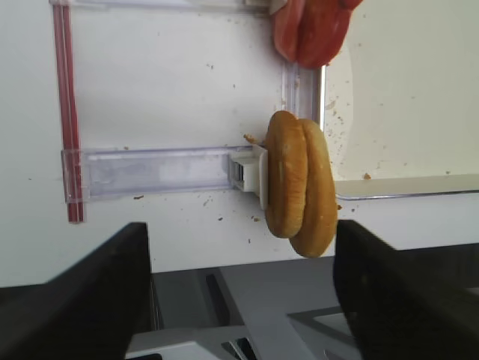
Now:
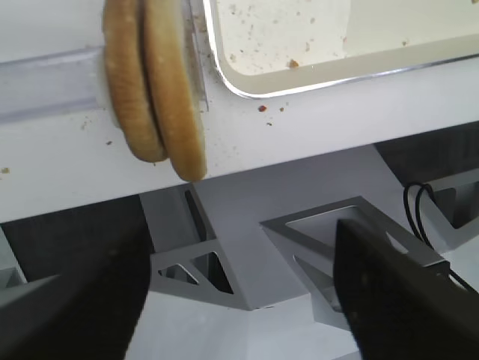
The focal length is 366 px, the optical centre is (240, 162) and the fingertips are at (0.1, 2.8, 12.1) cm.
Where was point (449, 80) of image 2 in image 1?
out of view
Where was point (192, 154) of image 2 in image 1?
[329, 235]
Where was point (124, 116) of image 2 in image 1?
[291, 201]
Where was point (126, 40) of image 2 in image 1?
[302, 151]
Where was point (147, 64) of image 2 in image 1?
[310, 168]
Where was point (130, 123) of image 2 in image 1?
[293, 206]
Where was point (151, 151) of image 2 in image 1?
[296, 228]
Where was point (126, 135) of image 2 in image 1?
[285, 214]
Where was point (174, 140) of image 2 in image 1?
[323, 223]
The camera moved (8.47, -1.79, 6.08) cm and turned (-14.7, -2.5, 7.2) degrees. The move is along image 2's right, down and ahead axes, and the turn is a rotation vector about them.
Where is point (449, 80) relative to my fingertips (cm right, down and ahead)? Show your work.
Same point in image 1: out of view, so can't triangulate
Depth ≈ 28.1 cm
Right of the camera ≈ 15.9 cm
Down from the camera ≈ -6.2 cm
Offset = (right, down, depth) - fingertips = (15.9, -6.2, 28.1) - (0.1, 2.8, 12.1) = (15.8, -9.0, 16.0) cm
Between the fingers? no
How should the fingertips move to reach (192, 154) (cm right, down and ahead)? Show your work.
Same point in image 1: (329, 235)
Lens distortion: small
Corrected for the turn = (329, 235) rotated by (14.7, 2.5, -7.2) degrees = (347, 128)
Shift in x = 347 - 192 = 155 px
Pixels from centre = 347 - 240 = 107 px
Depth = (focal length * move right - pixels from centre * move ahead) / shift = (366 * 8.47 - 107 * 6.08) / 155 = (3100.02 - 650.56) / 155 = 2449.46 / 155 = 15.8 cm
Right of the camera = (x - centre x) * depth / focal length = (192 - 240) * 15.8 / 366 = -2.1 cm
Down from the camera = (y - centre y) * depth / focal length = (154 - 162) * 15.8 / 366 = -0.3 cm
Offset = (right, down, depth) - fingertips = (-2.1, -0.3, 15.8) - (0.1, 2.8, 12.1) = (-2.2, -3.1, 3.7) cm
Between the fingers? no
